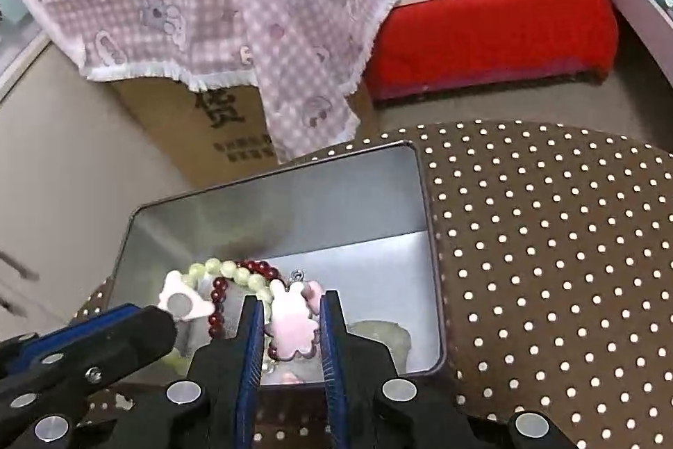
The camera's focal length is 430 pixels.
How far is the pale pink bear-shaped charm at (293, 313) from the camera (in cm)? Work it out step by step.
True size ≈ 2.4 cm
Opposite edges: (290, 359), (296, 282)
Size in the image = √((296 − 290)² + (359 − 282)²) = 77 px
Depth = focal length × true size ÷ size in the image = 430 × 2.4 ÷ 77 = 13.4 cm
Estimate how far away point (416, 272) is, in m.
0.203
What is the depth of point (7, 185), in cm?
65.6
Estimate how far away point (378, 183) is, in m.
0.185
